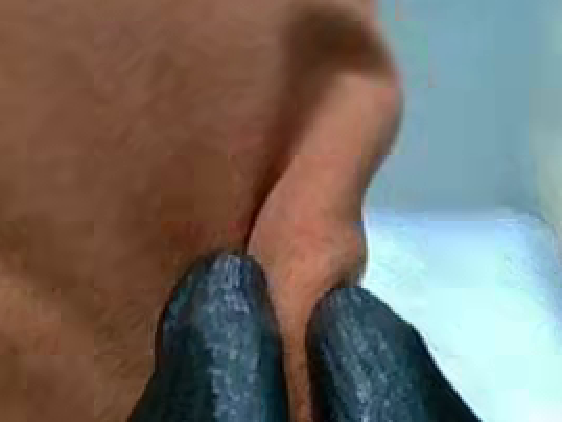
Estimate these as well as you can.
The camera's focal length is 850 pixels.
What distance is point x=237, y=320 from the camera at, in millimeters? 80 millimeters
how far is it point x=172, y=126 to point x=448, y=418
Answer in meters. 0.056 meters
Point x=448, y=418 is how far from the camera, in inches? 2.8 inches
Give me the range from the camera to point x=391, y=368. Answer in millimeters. 75 millimeters
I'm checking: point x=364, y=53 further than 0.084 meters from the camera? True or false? True
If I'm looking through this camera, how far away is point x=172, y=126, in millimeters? 110 millimeters
